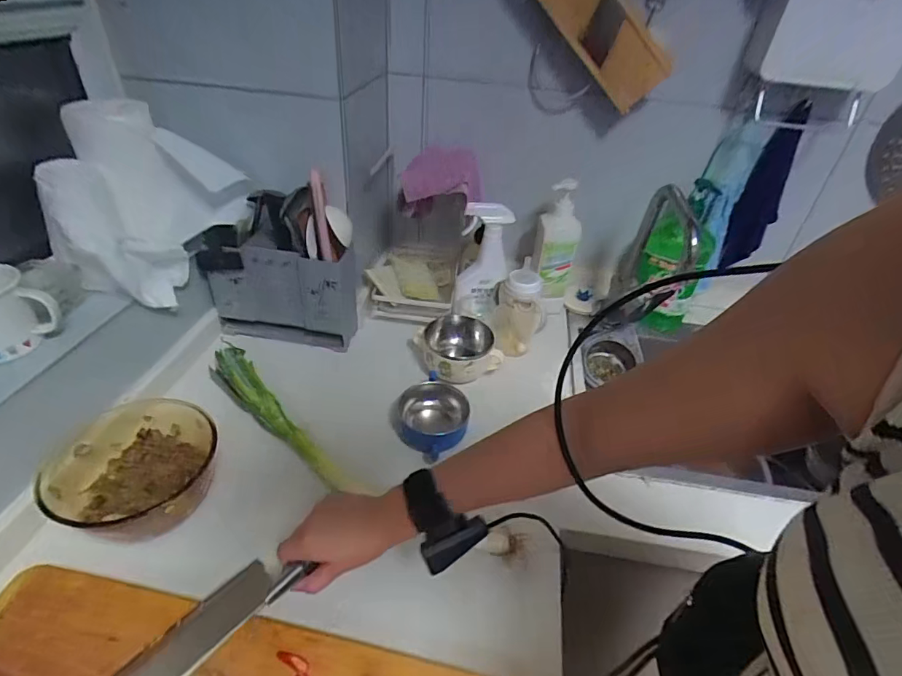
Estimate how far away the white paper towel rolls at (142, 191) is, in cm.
71.8
